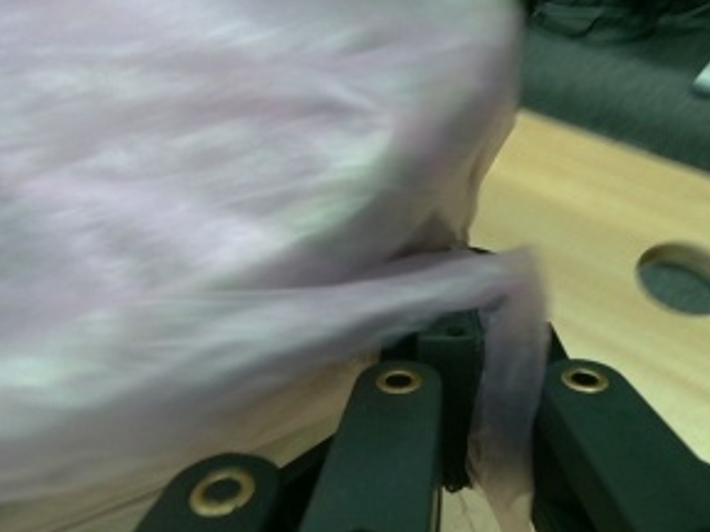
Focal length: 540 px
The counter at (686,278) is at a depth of 274 mm.
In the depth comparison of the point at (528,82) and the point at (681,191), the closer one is the point at (681,191).
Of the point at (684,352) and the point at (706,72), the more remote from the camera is the point at (706,72).
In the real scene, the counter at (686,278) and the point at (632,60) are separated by 1449 mm, point to point.
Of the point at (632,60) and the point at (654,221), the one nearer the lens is the point at (654,221).
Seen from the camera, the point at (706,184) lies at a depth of 305 mm.
